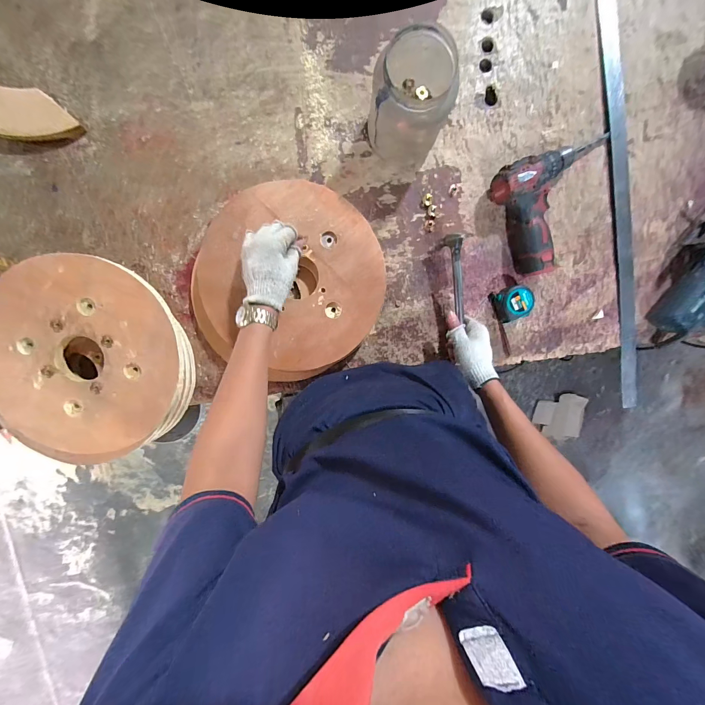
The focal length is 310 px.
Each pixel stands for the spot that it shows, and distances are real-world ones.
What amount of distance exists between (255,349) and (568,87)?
70.4cm

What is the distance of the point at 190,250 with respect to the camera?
58.5 cm

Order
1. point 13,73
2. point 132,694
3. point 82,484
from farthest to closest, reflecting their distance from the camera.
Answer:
point 82,484 → point 13,73 → point 132,694

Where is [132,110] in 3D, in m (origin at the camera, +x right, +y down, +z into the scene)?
(-0.382, -0.420, 0.542)

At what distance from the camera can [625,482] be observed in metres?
1.310

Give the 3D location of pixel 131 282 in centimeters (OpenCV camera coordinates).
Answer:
(-34.5, -10.9, 48.7)

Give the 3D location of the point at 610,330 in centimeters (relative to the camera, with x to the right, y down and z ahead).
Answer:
(49.6, -4.2, 59.9)

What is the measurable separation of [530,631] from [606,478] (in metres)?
1.556

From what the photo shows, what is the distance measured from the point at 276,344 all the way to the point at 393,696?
0.478 meters

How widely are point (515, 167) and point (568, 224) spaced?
16.0 centimetres

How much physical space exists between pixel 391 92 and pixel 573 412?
138.8 centimetres

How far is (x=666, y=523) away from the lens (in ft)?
4.201

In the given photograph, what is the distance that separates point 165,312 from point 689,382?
1.870 metres

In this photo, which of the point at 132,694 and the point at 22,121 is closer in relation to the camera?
the point at 132,694

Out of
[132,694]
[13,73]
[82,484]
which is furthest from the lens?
[82,484]

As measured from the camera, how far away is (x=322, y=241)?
540 mm

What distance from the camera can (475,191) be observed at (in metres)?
0.576

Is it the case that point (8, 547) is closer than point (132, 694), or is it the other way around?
point (132, 694)

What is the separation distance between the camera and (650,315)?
23.55 inches

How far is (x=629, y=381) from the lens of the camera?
2.014ft

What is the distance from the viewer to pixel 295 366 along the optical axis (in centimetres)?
56.3

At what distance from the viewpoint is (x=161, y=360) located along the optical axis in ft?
1.649

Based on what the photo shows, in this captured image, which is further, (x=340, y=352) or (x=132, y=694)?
(x=340, y=352)
